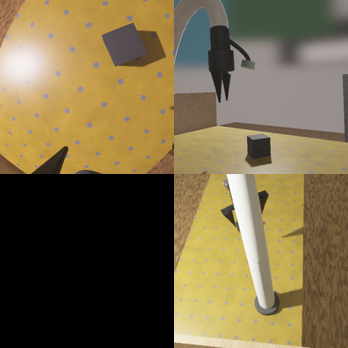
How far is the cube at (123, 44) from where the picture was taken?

I'd say 0.192 meters.

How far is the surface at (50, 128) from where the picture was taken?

I'd say 0.306 meters.

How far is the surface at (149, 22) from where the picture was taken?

I'd say 0.225 meters.

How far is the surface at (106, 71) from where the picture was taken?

I'd say 0.259 meters.

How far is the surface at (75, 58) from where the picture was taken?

I'd say 0.264 meters.

